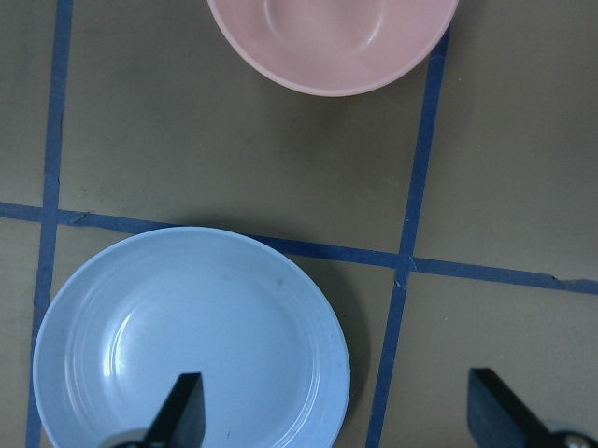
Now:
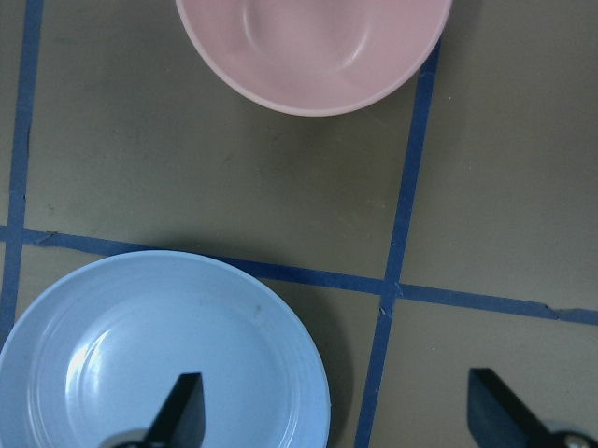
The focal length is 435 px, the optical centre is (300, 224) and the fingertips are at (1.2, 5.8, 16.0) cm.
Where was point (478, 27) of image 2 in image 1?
[486, 13]
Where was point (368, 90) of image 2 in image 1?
[383, 71]
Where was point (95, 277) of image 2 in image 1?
[126, 254]
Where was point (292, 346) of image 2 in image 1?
[313, 317]
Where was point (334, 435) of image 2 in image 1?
[354, 400]
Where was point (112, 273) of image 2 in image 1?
[142, 250]
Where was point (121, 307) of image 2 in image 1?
[150, 282]
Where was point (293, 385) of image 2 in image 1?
[314, 353]
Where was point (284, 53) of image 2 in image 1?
[302, 39]
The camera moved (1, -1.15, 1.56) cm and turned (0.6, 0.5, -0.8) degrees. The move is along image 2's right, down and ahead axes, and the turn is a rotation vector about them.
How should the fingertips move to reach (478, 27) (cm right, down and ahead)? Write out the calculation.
In image 1: (486, 13)
Lens distortion: small
Without the rotation = (486, 13) rotated by (-0.6, -0.5, 0.8) degrees = (483, 22)
Parallax in x = 483 − 478 = 5 px, too small to triangulate
Depth by eye ≈ 26.3 cm
Right of the camera = (x − centre x) × depth ÷ focal length = (478 − 300) × 26.3 ÷ 435 = 10.8 cm
Down from the camera = (y − centre y) × depth ÷ focal length = (27 − 224) × 26.3 ÷ 435 = -11.9 cm
From the fingertips = (right, down, depth) − fingertips = (10.8, -11.9, 26.3) − (1.2, 5.8, 16.0) = (9.6, -17.7, 10.3) cm
Would the fingertips close on that exact spot? no
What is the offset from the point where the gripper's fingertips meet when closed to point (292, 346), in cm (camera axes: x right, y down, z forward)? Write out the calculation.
In image 1: (313, 317)
Lens distortion: small
Without the rotation = (313, 317) rotated by (-0.6, -0.5, 0.8) degrees = (308, 322)
Parallax in y = 322 − 346 = -24 px
Pixels from centre = 322 − 224 = 98 px
Depth = (focal length × move down − pixels from centre × move ahead) ÷ parallax = (435 × (-1.15) − 98 × 1.56) ÷ (-24) = (-500.25 − 152.88) ÷ (-24) = -653.13 ÷ (-24) = 27.2 cm
Right of the camera = (x − centre x) × depth ÷ focal length = (292 − 300) × 27.2 ÷ 435 = -0.5 cm
Down from the camera = (y − centre y) × depth ÷ focal length = (346 − 224) × 27.2 ÷ 435 = 7.6 cm
From the fingertips = (right, down, depth) − fingertips = (-0.5, 7.6, 27.2) − (1.2, 5.8, 16.0) = (-1.7, 1.8, 11.2) cm
Would the fingertips close on that exact spot? no
